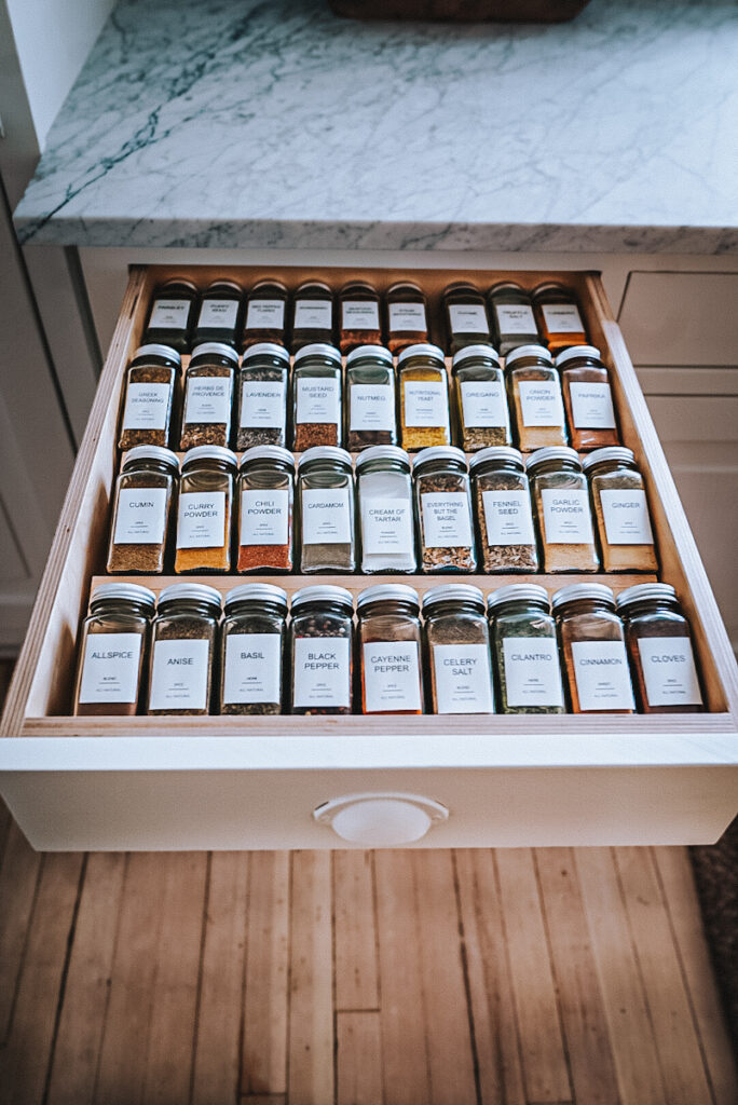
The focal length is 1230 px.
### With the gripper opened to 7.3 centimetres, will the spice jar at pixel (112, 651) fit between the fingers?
yes

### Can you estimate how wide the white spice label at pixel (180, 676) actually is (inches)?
1.5 inches

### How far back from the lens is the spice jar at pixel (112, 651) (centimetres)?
83.8 centimetres

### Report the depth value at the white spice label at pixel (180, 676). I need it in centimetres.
83.2 centimetres

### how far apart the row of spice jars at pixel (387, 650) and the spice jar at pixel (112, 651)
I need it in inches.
7.4 inches

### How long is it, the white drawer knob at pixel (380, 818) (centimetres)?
8.4 centimetres

